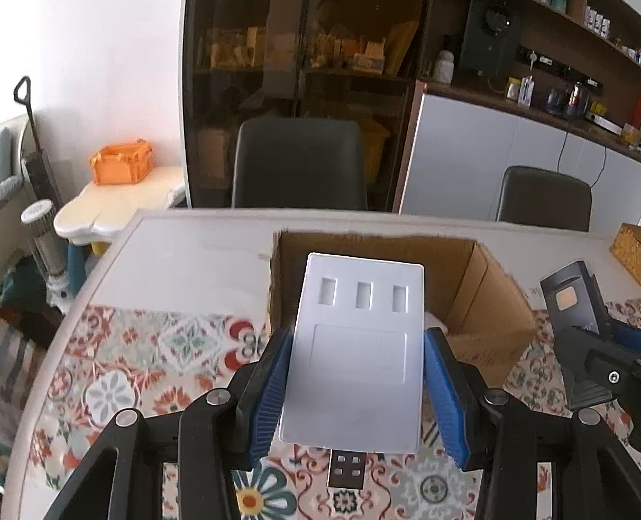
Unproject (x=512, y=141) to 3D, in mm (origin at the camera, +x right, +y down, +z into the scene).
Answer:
(704, -442, 995)

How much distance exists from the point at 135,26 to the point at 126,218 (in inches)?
37.18

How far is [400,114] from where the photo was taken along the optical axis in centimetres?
112.4

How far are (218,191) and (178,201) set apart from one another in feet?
0.598

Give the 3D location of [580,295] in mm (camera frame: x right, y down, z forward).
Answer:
(119, 17, 114)

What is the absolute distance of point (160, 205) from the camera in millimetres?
1161

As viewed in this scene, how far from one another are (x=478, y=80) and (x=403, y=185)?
2.164 feet

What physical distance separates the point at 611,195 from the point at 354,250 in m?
1.533

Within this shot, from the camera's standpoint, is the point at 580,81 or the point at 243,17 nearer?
the point at 243,17

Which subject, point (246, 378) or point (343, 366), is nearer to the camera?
point (246, 378)

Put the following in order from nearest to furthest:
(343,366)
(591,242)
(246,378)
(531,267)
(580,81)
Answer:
1. (246,378)
2. (343,366)
3. (531,267)
4. (591,242)
5. (580,81)

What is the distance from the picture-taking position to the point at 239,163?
893mm

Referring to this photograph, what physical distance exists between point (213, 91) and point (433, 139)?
0.818m

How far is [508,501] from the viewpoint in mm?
39

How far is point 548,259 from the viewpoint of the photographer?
59.5 cm

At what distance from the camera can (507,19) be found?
956mm

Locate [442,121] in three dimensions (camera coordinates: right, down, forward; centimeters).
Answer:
(40.5, -47.2, 97.2)

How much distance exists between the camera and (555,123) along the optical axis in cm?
93.9

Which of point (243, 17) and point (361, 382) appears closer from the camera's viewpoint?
point (361, 382)

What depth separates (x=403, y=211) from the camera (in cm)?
118.2

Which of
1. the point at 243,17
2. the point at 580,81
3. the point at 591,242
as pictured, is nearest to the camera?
the point at 591,242

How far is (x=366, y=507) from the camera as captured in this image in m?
0.243

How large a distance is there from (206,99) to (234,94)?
11.1 centimetres
